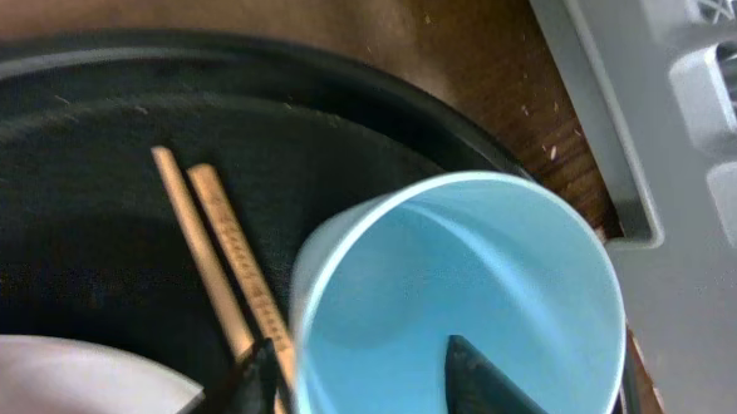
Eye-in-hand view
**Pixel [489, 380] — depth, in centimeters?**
The camera is 7.0cm from pixel [489, 380].

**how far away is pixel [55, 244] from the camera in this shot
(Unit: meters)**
0.135m from the camera.

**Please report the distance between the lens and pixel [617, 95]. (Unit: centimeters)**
16.2cm or so.

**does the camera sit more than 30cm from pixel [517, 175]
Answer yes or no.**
no

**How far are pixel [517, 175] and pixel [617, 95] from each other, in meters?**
Looks like 0.048m.

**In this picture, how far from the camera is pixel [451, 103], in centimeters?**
It's 18.0cm away.

